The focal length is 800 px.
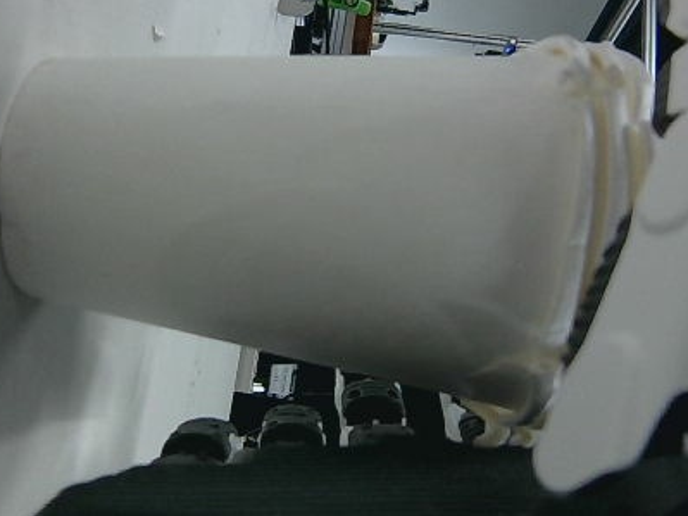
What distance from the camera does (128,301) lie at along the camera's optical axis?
0.166m

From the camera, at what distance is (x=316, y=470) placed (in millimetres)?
97

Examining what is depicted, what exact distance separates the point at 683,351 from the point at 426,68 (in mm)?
94

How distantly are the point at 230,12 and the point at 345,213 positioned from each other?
9.50 inches

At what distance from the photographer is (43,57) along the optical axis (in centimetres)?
17.0

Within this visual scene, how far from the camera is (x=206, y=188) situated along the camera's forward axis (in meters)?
0.151

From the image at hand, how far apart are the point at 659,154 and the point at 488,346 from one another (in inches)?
2.75

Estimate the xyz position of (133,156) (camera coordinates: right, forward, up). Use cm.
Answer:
(-4.1, 15.3, 2.0)

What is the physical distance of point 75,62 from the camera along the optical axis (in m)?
0.170

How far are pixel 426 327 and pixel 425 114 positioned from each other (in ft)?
0.129

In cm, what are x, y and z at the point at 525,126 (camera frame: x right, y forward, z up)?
(3.2, 14.1, 2.3)

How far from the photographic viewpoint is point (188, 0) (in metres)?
0.282

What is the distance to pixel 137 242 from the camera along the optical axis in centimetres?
15.5

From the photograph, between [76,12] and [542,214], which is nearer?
[542,214]

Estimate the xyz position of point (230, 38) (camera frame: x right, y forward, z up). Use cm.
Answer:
(-5.3, 36.6, 10.2)

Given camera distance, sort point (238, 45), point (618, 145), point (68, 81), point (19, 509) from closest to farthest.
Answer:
point (618, 145)
point (68, 81)
point (19, 509)
point (238, 45)

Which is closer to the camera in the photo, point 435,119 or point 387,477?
point 387,477

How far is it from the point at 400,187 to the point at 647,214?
6.5 centimetres

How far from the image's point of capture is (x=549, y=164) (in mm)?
139

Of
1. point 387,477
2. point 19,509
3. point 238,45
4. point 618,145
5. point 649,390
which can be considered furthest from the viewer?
point 238,45

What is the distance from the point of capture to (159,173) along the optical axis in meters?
0.152

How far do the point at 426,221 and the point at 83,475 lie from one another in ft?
0.487

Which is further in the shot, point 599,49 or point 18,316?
point 18,316
